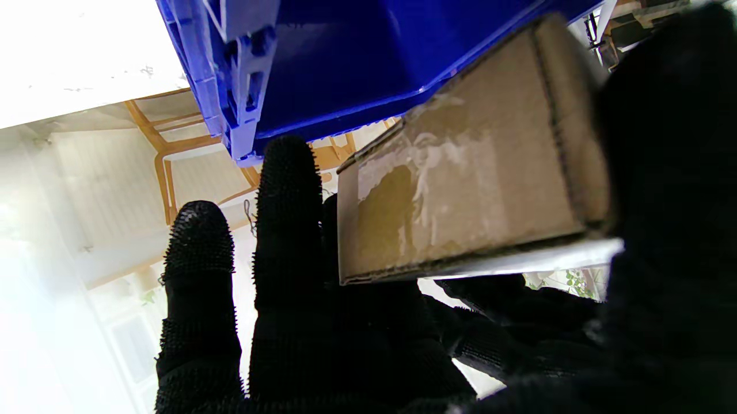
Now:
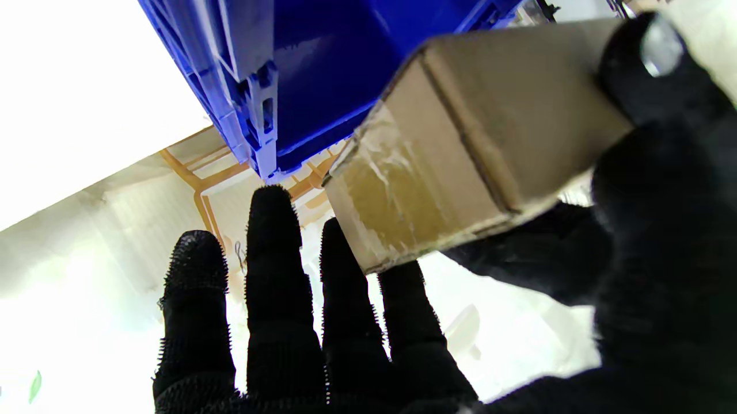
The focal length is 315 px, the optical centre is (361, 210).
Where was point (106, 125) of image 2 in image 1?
[65, 59]
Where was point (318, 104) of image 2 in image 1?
[310, 93]
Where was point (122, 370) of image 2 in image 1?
[33, 332]
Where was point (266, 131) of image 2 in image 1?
[248, 108]
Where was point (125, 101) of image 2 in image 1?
[93, 38]
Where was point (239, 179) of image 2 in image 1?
[208, 152]
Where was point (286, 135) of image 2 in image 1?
[269, 118]
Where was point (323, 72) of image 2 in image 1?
[322, 61]
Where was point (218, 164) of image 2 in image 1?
[189, 131]
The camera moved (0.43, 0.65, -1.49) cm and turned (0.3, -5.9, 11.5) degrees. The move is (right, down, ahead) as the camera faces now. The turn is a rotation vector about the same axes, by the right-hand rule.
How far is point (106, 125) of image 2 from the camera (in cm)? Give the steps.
Match in image 1: (65, 59)
Lens distortion: small
Without the rotation = (65, 59) rotated by (-0.3, 5.9, -11.5) degrees = (100, 127)
Parallax in x = 100 − 106 = -6 px, too small to triangulate
Depth by eye ≈ 31.2 cm
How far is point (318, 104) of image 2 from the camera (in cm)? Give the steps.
Match in image 1: (310, 93)
Lens distortion: small
Without the rotation = (310, 93) rotated by (-0.3, 5.9, -11.5) degrees = (321, 106)
Parallax in x = 321 − 318 = 3 px, too small to triangulate
Depth by eye ≈ 27.7 cm
